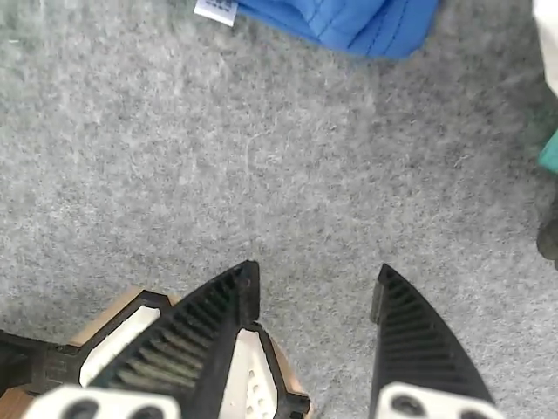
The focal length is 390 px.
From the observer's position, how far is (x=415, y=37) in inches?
5.76

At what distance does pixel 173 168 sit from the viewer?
0.601 ft

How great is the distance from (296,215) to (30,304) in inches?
6.07

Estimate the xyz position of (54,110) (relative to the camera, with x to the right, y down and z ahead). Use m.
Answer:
(-0.101, -0.043, 0.172)

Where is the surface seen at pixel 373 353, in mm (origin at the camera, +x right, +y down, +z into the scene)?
(50, 83, 230)

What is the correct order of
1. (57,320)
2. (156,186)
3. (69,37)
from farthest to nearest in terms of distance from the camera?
(57,320), (156,186), (69,37)

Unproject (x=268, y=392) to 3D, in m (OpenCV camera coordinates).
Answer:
(-0.011, 0.104, 0.226)

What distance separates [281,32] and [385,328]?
0.122 m

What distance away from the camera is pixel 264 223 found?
0.195m

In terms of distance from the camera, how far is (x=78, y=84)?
0.551ft

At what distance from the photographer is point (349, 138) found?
177mm

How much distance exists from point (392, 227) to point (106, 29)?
0.154m

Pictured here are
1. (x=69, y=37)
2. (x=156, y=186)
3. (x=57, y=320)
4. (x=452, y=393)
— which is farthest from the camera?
(x=57, y=320)

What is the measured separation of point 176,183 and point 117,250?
1.98 inches

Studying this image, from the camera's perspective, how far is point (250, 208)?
0.191 metres

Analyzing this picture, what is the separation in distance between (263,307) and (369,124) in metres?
0.111

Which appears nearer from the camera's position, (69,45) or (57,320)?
(69,45)

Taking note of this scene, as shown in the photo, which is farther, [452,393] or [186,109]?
[186,109]

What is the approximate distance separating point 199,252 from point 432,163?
0.122 meters

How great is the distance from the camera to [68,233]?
0.197m

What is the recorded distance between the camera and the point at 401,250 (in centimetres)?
20.1

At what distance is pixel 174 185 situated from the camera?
0.612 ft

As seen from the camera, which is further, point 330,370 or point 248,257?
point 330,370
